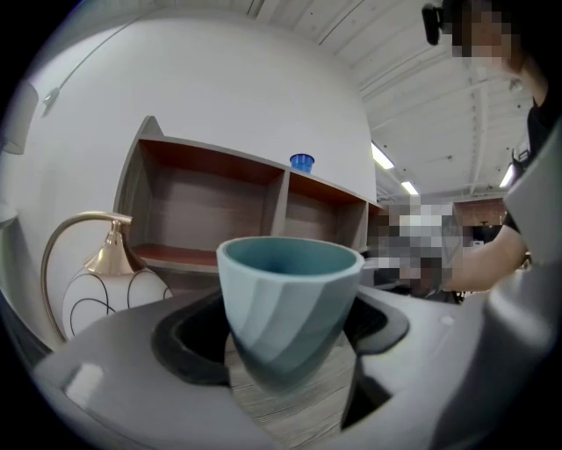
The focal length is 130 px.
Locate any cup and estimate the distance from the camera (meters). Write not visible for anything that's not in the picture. x=288, y=307, 0.06 m
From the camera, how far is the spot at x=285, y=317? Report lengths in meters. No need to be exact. 0.06 m.
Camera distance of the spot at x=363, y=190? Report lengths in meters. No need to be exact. 0.62 m.
